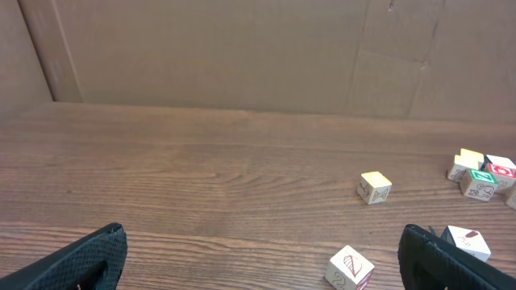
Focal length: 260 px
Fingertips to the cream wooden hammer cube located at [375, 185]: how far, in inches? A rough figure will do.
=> 11
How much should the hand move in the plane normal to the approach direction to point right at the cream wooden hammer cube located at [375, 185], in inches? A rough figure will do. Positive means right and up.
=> (6, -5)
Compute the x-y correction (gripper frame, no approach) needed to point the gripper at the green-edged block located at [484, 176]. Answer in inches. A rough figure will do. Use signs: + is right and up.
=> (12, -5)
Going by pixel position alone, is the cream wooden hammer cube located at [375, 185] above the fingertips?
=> Yes
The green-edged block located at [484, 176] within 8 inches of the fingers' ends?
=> No
